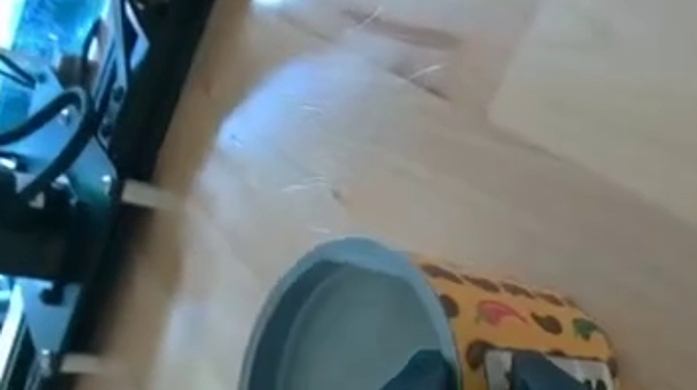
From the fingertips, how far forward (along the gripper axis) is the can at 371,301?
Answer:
2.2 centimeters
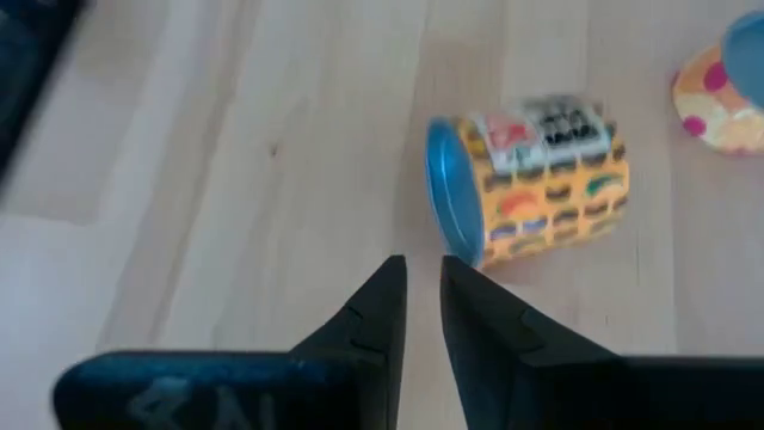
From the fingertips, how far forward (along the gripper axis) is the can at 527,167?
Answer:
3.6 centimeters
